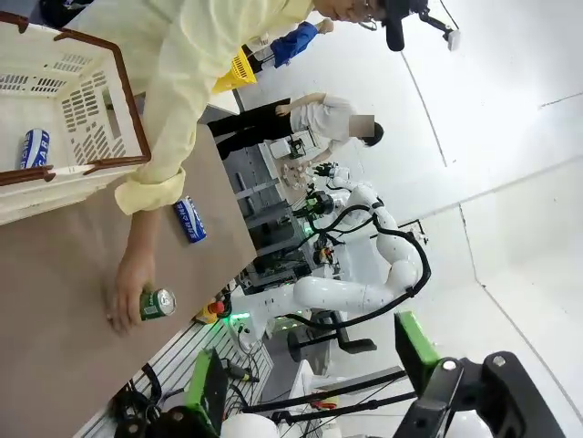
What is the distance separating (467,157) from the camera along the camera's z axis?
2838mm

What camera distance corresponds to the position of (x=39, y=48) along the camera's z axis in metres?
0.368

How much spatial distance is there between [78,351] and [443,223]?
3.209 meters

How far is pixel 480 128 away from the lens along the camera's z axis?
273.5cm

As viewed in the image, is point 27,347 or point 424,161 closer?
point 27,347

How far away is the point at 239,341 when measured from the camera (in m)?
1.081

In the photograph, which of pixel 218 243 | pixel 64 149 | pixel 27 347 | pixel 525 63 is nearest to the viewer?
pixel 27 347

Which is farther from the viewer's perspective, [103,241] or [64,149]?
[103,241]

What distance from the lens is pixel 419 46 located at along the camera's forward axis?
8.853ft

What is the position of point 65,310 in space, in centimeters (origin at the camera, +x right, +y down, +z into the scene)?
(-40.5, 15.4, 49.5)

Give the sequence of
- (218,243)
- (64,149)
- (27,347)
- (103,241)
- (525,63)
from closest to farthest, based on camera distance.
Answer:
(27,347) → (64,149) → (103,241) → (218,243) → (525,63)

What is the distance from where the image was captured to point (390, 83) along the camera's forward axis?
9.454 ft

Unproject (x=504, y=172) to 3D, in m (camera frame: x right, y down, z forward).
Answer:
(2.156, -0.527, 2.770)

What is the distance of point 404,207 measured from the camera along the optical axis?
311.4cm

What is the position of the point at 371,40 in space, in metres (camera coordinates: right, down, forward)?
(0.819, -1.805, 2.810)

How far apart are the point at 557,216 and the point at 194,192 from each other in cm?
357.6

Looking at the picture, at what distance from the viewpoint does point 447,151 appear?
288.0 cm

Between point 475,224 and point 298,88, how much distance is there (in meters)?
2.248

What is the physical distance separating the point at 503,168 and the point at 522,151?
0.285m

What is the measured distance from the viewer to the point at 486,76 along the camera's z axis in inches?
101.55

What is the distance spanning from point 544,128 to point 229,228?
3225 mm

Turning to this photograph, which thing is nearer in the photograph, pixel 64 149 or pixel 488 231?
pixel 64 149

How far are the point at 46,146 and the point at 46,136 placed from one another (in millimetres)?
21
